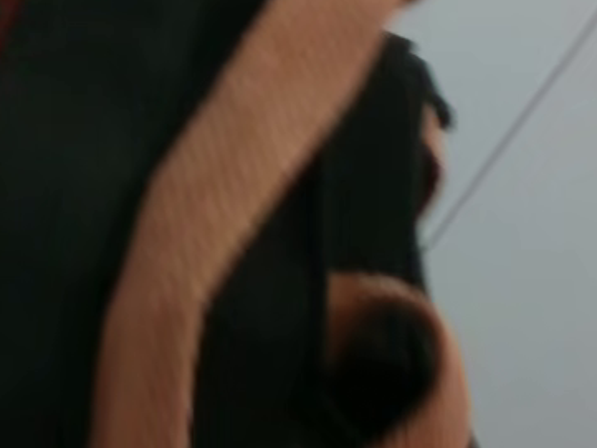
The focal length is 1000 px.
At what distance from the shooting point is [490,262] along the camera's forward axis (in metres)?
0.647

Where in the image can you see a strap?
[215, 210]

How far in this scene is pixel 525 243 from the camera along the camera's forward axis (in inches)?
25.33

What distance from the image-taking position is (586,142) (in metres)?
0.657

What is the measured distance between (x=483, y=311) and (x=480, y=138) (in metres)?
0.127

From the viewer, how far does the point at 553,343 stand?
607mm

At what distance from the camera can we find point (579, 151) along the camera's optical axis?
25.87 inches

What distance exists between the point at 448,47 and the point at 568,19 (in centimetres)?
8.2

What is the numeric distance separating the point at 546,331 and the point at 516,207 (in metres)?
0.089

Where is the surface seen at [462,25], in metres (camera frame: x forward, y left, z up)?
(0.737, -0.117, 0.142)

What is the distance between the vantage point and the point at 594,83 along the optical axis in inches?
26.51

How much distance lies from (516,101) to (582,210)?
96mm

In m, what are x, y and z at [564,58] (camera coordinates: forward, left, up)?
(0.691, -0.178, 0.110)

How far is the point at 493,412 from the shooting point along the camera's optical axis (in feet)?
1.974

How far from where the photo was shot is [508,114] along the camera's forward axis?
689 mm
